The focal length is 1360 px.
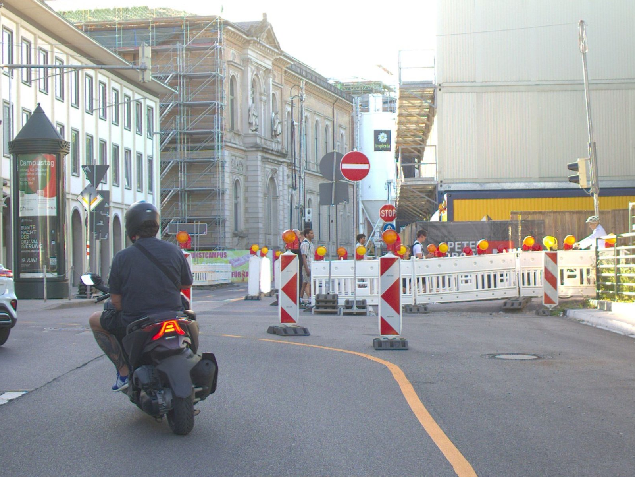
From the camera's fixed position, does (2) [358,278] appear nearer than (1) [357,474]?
No

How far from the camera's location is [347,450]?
366 inches

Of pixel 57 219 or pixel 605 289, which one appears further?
pixel 57 219

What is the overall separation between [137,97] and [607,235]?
48.5 meters

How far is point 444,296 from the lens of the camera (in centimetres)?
2808

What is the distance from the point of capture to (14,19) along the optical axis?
52894mm

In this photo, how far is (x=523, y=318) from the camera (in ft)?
82.0

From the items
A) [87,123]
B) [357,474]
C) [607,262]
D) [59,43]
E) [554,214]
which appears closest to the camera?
[357,474]

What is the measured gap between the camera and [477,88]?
39.7 metres

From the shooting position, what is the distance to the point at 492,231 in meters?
32.5

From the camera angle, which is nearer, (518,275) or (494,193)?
(518,275)

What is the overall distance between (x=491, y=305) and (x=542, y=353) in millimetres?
11097

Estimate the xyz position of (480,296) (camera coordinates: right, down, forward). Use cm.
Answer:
(335, 119, 2803)

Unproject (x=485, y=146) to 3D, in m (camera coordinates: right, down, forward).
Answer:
(4.90, -2.68, 39.70)

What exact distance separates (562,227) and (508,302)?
4366 mm

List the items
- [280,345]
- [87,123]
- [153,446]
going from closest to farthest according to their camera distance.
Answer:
[153,446], [280,345], [87,123]

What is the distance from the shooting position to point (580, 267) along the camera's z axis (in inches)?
1091

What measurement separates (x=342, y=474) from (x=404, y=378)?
563cm

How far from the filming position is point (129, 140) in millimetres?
72035

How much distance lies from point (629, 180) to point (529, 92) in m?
3.83

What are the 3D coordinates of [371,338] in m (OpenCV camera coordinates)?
(0.79, 1.43, 19.73)

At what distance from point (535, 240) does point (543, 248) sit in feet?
14.1

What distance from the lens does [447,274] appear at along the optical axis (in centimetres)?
2799
